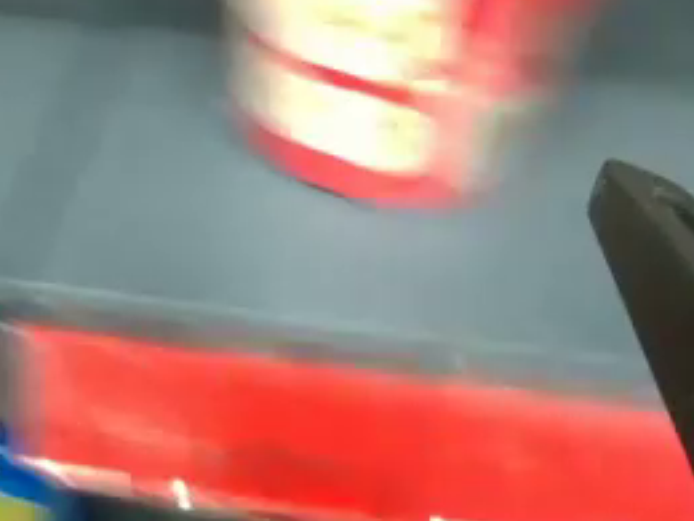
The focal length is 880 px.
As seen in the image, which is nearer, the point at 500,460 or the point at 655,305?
the point at 655,305

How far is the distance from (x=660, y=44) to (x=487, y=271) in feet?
0.399

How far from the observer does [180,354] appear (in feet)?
0.652

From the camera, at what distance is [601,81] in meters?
0.277

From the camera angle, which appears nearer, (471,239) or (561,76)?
(471,239)

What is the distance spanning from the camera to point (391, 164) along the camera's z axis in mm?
222

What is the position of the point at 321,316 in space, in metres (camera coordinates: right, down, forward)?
(-0.006, 0.013, 0.205)

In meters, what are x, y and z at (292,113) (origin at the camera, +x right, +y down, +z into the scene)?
(-0.014, -0.037, 0.219)

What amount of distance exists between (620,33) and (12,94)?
0.197 metres

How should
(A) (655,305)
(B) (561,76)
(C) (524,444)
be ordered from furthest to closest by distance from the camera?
(B) (561,76) → (C) (524,444) → (A) (655,305)

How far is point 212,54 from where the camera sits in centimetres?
27.2

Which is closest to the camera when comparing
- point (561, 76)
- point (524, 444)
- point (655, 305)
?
point (655, 305)

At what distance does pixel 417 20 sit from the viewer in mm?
187

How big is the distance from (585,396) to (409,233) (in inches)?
2.26

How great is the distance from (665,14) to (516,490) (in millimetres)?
181

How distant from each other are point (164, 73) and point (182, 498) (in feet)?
0.424

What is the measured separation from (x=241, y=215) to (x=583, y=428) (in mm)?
95

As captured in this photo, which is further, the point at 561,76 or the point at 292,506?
the point at 561,76

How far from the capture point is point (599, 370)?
0.667 feet

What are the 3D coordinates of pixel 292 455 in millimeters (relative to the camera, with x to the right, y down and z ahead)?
(-13, 45, 204)

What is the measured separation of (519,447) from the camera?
0.198 m

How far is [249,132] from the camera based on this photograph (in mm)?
249

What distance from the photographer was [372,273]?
0.707 feet
